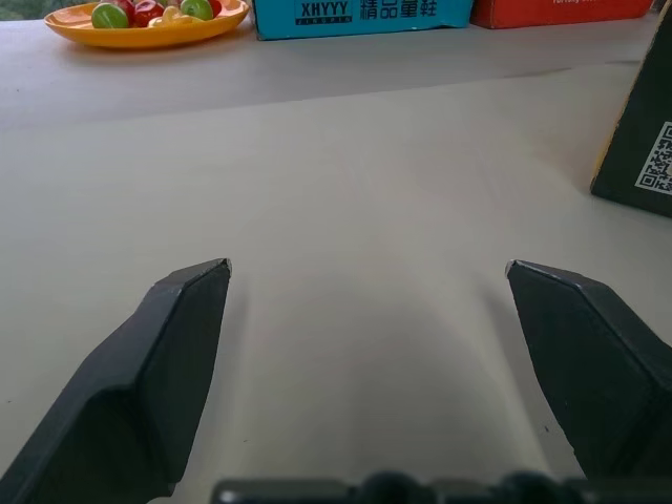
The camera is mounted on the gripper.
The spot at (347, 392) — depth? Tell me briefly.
Roughly 105 mm from the viewpoint.
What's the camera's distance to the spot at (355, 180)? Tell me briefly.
Somewhere near 182 mm.
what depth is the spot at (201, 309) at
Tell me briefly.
About 82 mm from the camera.
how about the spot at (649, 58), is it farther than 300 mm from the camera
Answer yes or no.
No.
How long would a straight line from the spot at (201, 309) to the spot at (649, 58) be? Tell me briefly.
Straight line: 168 mm.
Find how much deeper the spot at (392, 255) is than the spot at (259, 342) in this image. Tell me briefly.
Roughly 27 mm.
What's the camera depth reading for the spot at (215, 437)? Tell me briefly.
96 mm from the camera.
